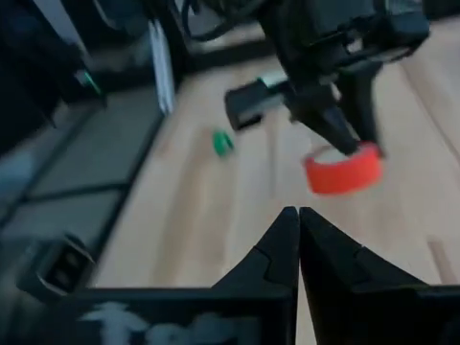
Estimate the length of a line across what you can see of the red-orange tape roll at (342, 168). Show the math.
True size ≈ 5.7 cm
Edges: (307, 178), (381, 162)
Size in the image = √((381 − 307)² + (178 − 162)²) = 76 px
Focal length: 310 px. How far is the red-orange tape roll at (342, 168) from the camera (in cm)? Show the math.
Depth = focal length × true size ÷ size in the image = 310 × 5.7 ÷ 76 = 23.2 cm
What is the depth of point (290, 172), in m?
0.352
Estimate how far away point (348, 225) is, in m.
0.285
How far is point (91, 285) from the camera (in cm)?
30.5
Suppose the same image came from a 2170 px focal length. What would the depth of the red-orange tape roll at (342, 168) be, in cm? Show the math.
Depth = focal length × true size ÷ size in the image = 2170 × 5.7 ÷ 76 = 162.8 cm
